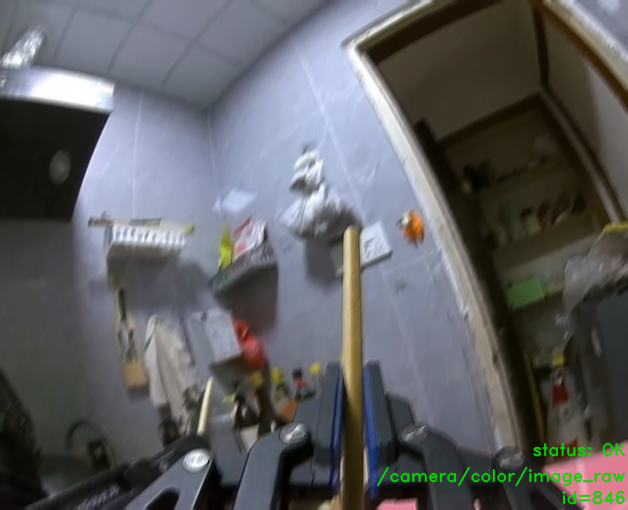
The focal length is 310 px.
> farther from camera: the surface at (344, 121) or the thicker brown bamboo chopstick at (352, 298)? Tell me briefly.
Probably the surface at (344, 121).
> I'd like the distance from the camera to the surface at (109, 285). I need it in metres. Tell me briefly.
0.802 metres.
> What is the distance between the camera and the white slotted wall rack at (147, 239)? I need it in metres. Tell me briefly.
About 0.843 metres.
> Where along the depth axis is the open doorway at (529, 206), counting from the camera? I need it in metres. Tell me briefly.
1.631 metres or so.
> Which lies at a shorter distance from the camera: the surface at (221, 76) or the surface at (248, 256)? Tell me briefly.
The surface at (248, 256), by the look of it.
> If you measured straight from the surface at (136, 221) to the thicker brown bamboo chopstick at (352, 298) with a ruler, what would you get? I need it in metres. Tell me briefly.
That's roughly 0.985 metres.
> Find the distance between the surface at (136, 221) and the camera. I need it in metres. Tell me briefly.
Roughly 0.903 metres from the viewpoint.
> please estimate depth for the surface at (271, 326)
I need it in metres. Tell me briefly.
Looks like 1.044 metres.
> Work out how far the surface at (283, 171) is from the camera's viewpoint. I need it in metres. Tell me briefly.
1.064 metres or so.
